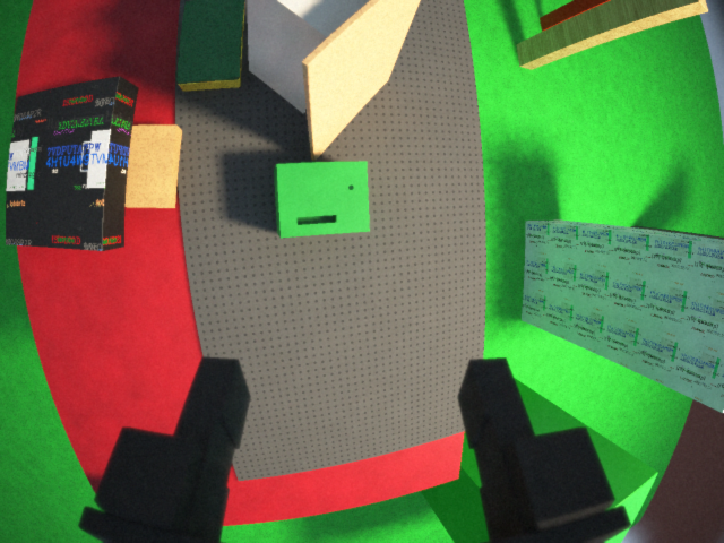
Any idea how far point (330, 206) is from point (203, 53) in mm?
~218 mm
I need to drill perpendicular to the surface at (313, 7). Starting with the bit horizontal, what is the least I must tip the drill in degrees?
~90°
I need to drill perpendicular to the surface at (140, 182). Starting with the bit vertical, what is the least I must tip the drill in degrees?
~0°
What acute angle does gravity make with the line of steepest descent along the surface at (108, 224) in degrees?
~14°
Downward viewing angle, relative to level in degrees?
~71°
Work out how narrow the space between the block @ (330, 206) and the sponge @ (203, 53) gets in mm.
~106 mm
